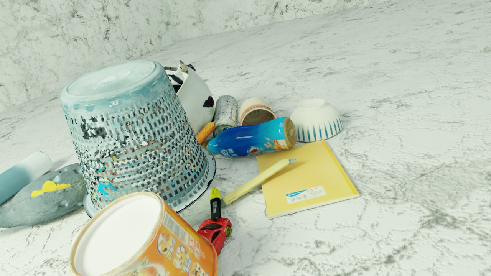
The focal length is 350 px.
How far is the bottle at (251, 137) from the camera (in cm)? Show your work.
Edges: (208, 148), (296, 131)
True size across the view ≈ 18.8 cm
Size in the image = √((296 − 208)² + (148 − 131)²) = 90 px
Distance from the camera = focal length × true size ÷ size in the image = 350 × 18.8 ÷ 90 = 73.1 cm
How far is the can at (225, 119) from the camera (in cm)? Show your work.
Edges: (219, 96), (217, 135)
True size across the view ≈ 9.3 cm
Size in the image = √((219 − 217)² + (135 − 96)²) = 39 px
Distance from the camera = focal length × true size ÷ size in the image = 350 × 9.3 ÷ 39 = 83.5 cm
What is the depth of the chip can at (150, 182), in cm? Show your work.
Edges: (90, 181), (200, 180)
True size across the view ≈ 21.2 cm
Size in the image = √((200 − 90)² + (181 − 180)²) = 110 px
Distance from the camera = focal length × true size ÷ size in the image = 350 × 21.2 ÷ 110 = 67.5 cm
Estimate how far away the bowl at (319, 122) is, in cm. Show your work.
Edges: (289, 118), (341, 118)
True size across the view ≈ 11.2 cm
Size in the image = 341 − 289 = 52 px
Distance from the camera = focal length × true size ÷ size in the image = 350 × 11.2 ÷ 52 = 75.4 cm
